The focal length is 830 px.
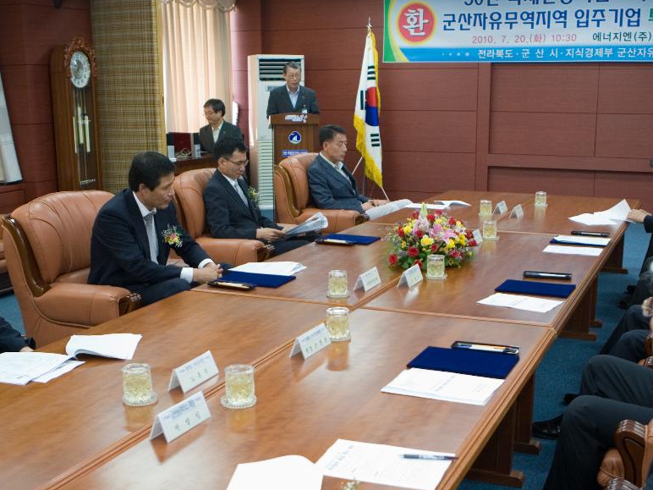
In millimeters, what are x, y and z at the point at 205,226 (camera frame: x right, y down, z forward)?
(-756, -115, 5265)

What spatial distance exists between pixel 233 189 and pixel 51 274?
1.63 metres

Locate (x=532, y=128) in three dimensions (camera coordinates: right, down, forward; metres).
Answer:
(2.34, -1.32, 9.40)

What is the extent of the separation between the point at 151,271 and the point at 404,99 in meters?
6.53

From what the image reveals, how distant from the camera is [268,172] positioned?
9783mm

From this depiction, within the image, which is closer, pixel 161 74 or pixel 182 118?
pixel 161 74

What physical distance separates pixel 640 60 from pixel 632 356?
20.5 feet

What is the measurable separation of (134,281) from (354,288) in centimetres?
115

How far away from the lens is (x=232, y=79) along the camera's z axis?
10.5 metres

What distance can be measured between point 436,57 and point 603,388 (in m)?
7.22

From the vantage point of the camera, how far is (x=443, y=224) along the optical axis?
148 inches

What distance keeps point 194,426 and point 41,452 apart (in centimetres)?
35

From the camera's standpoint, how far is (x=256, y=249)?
15.7 ft

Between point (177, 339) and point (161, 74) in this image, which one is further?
point (161, 74)

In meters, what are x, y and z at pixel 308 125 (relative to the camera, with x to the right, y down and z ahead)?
(-0.19, -1.25, 8.81)

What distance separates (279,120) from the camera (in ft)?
28.6

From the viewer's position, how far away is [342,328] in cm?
270

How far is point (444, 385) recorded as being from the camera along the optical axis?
2.26 meters

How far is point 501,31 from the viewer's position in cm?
931

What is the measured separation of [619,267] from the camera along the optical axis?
662 cm

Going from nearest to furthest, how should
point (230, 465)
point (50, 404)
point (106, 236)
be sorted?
point (230, 465), point (50, 404), point (106, 236)

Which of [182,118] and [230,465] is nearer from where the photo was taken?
[230,465]

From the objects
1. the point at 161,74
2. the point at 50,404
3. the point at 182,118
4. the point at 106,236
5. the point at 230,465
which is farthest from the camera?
the point at 182,118
